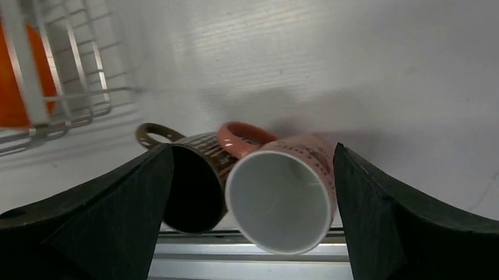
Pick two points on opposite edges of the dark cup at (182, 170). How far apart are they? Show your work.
Physical span ≈ 6.9 cm
Edges: (174, 229), (187, 137)
Span in the image = sqrt((187 - 174)^2 + (229 - 137)^2) = 93 px
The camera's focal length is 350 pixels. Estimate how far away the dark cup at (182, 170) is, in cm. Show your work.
Depth = focal length * physical span / span in the image = 350 * 6.9 / 93 = 26.0 cm
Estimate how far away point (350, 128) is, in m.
0.276
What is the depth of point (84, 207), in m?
0.082
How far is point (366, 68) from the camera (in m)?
0.263
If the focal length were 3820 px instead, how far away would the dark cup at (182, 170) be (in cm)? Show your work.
Depth = focal length * physical span / span in the image = 3820 * 6.9 / 93 = 283.4 cm
